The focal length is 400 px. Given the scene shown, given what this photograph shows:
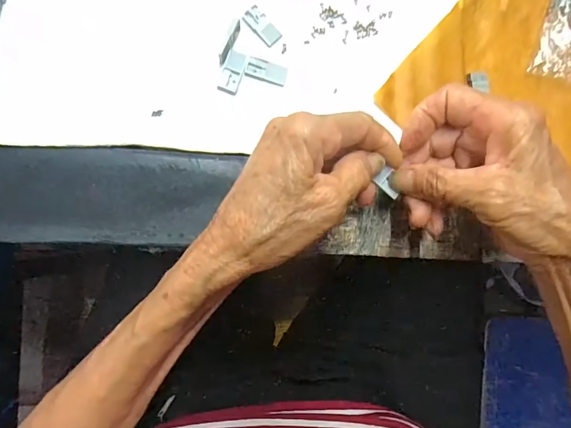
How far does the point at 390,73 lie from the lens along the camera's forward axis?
26.7cm

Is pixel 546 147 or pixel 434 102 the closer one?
pixel 546 147

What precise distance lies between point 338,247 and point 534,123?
5.17 inches

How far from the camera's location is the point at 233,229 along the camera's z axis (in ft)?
0.60

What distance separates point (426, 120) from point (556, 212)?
0.08m

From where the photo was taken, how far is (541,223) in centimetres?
18.8

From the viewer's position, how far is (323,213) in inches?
7.27

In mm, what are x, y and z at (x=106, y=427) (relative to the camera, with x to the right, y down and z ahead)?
(-94, 111, 207)

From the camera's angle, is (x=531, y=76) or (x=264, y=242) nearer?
(x=264, y=242)

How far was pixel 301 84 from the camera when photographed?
26.8 centimetres

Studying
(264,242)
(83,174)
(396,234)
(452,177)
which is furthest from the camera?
(396,234)

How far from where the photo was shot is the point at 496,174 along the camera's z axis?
0.639 ft

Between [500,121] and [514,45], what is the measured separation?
0.14 meters

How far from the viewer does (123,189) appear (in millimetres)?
240

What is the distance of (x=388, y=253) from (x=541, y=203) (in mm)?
102

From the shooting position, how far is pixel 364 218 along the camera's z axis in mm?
269

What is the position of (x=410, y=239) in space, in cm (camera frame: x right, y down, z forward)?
(8.6, 1.7, 27.2)

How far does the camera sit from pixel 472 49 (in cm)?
28.4

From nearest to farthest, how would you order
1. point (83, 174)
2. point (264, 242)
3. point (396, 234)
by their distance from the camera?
point (264, 242) < point (83, 174) < point (396, 234)

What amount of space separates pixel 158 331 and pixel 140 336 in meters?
0.01

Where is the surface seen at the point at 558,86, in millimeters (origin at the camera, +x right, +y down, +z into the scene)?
(197, -92, 284)

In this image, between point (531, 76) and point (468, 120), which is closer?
point (468, 120)

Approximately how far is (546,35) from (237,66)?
229 mm
